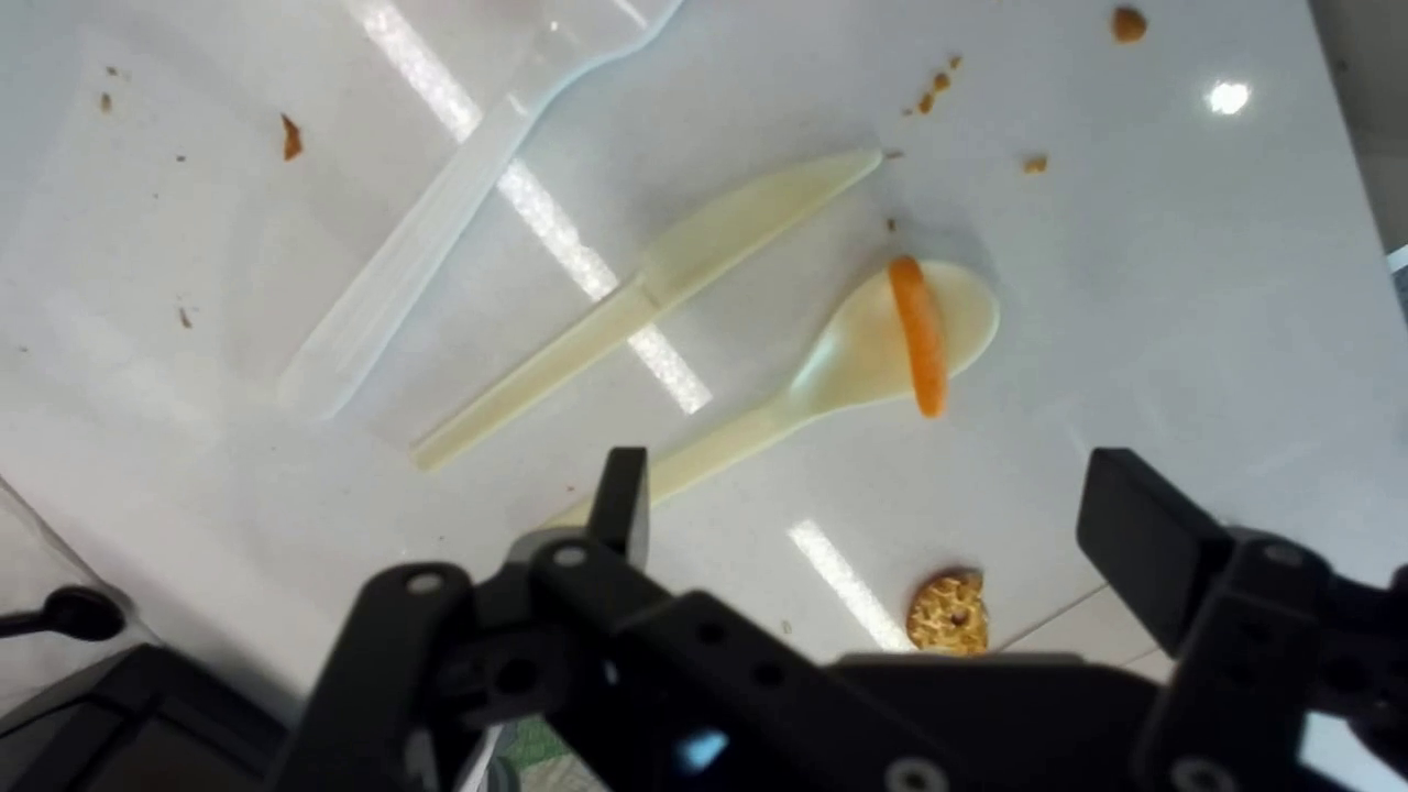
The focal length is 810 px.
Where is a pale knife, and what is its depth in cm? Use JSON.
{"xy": [649, 286], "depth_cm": 20.3}
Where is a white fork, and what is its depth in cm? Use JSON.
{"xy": [418, 242], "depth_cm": 19.6}
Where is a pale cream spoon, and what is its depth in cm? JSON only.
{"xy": [758, 429], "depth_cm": 22.3}
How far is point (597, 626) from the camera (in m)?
0.099
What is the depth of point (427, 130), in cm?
18.5
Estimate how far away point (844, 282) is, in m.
0.205
